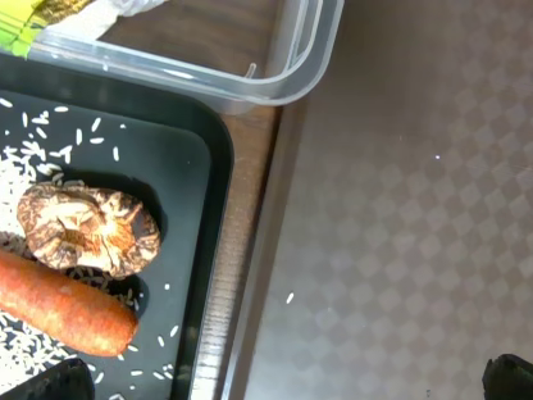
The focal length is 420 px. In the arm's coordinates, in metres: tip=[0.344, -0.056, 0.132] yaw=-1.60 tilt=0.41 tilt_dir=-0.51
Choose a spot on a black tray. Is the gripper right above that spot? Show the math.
Black tray: pixel (191, 192)
Going straight down, the gripper lands at: (238, 269)
Gap right in the picture ~ -0.025 m
Gap up in the picture ~ 0.042 m
Picture right, in the arm's axes = (cos(yaw), sin(yaw)) = (cos(-1.60), sin(-1.60)) = (-0.029, -1.000)
Picture up, in the arm's axes = (-sin(yaw), cos(yaw)) = (1.000, -0.029)
Move = gap right * picture right + gap up * picture up = -0.025 * (-0.029, -1.000) + 0.042 * (1.000, -0.029) = (0.043, 0.024) m
Goal = tip + move = (0.344, -0.056) + (0.043, 0.024) = (0.387, -0.032) m
Length of the move = sqrt(0.043**2 + 0.024**2) = 0.049 m
Lined up (within 0.02 m)? 0.049 >= 0.02, so no
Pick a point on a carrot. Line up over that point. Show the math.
Carrot: pixel (5, 282)
Going straight down, the gripper lands at: (238, 269)
Gap right in the picture ~ -0.107 m
Gap up in the picture ~ 0.001 m
Picture right, in the arm's axes = (cos(yaw), sin(yaw)) = (cos(-1.60), sin(-1.60)) = (-0.029, -1.000)
Picture up, in the arm's axes = (-sin(yaw), cos(yaw)) = (1.000, -0.029)
Move = gap right * picture right + gap up * picture up = -0.107 * (-0.029, -1.000) + 0.001 * (1.000, -0.029) = (0.004, 0.107) m
Goal = tip + move = (0.344, -0.056) + (0.004, 0.107) = (0.348, 0.051) m
Length of the move = sqrt(0.004**2 + 0.107**2) = 0.107 m
Already lined up (within 0.02 m)? 0.107 >= 0.02, so no
